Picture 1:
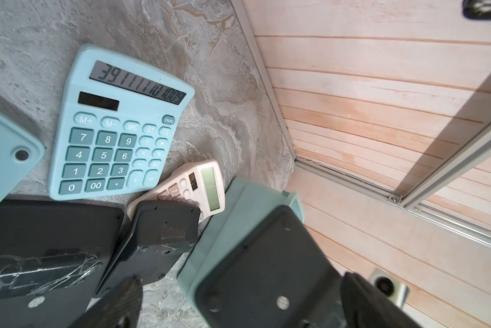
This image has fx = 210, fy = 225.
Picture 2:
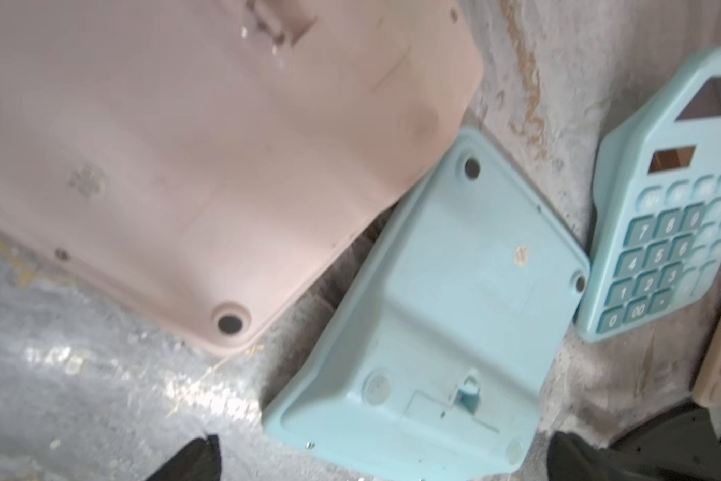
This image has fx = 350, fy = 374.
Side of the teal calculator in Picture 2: right.
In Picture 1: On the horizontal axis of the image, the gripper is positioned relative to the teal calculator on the right.
